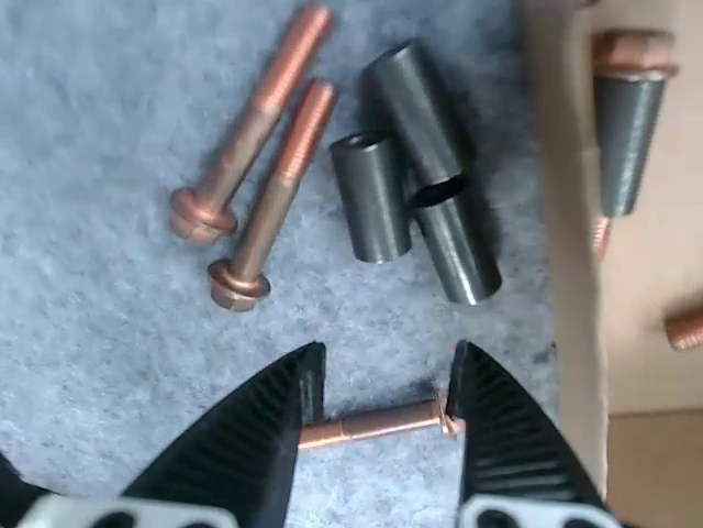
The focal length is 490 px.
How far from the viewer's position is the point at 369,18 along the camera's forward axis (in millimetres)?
129

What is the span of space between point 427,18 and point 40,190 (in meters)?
0.13

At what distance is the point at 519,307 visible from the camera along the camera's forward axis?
166mm

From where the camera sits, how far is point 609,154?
0.405 feet

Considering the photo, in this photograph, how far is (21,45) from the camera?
0.14 metres

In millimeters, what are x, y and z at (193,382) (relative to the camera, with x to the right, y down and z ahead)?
(-65, 45, 190)

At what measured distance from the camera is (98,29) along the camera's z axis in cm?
13.4

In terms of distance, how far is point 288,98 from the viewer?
0.440 ft

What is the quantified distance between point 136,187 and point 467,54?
0.346ft

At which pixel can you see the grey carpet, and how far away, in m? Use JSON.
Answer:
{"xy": [99, 274], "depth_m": 0.170}

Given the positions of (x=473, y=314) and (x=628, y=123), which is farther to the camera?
(x=473, y=314)

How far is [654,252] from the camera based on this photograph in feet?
0.50

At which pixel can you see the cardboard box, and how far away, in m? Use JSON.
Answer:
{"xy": [561, 219], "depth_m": 0.141}

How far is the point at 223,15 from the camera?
13.1 centimetres

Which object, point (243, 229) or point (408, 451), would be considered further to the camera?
point (408, 451)

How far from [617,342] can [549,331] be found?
2.3 cm

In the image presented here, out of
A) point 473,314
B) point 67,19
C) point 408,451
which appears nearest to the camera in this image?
point 67,19

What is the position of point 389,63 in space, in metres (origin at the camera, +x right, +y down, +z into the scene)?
(0.006, -0.048, 0.120)

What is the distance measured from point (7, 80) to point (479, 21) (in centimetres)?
13.3
